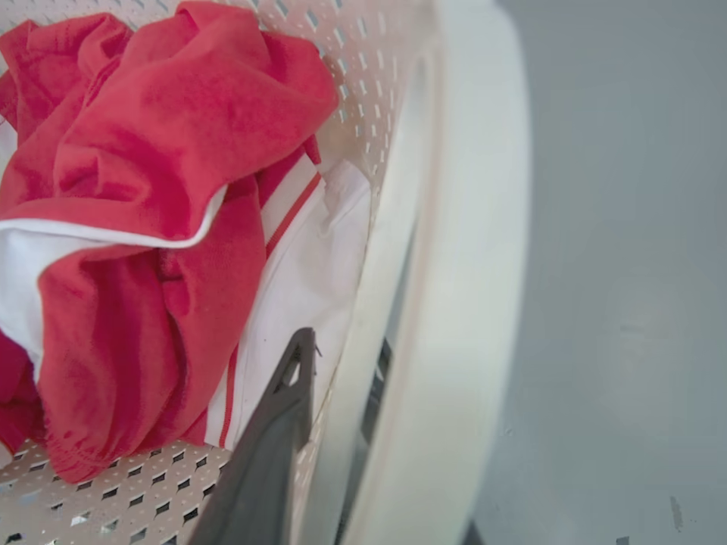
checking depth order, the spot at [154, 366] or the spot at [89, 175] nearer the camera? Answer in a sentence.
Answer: Between the spot at [154, 366] and the spot at [89, 175], the one more in the foreground is the spot at [89, 175].
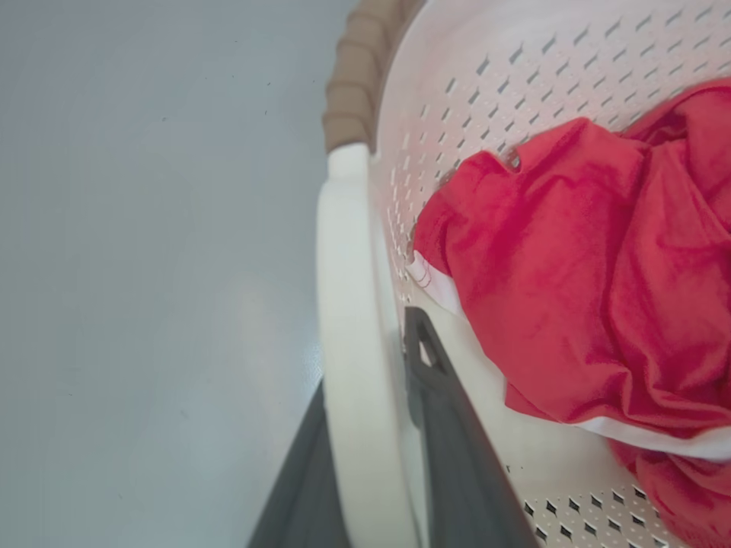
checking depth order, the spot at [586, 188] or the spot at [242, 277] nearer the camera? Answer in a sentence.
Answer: Between the spot at [586, 188] and the spot at [242, 277], the one more in the foreground is the spot at [586, 188].
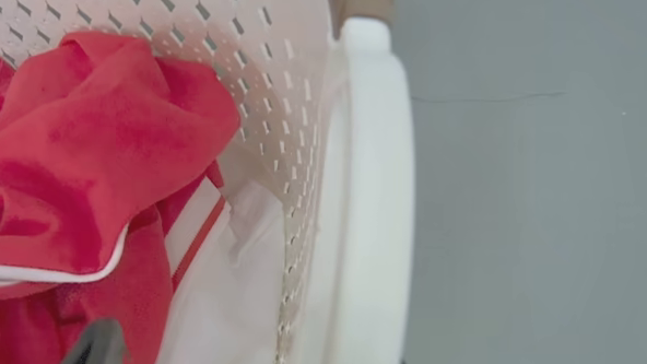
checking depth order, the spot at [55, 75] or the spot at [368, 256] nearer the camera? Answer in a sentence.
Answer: Between the spot at [55, 75] and the spot at [368, 256], the one more in the foreground is the spot at [368, 256].
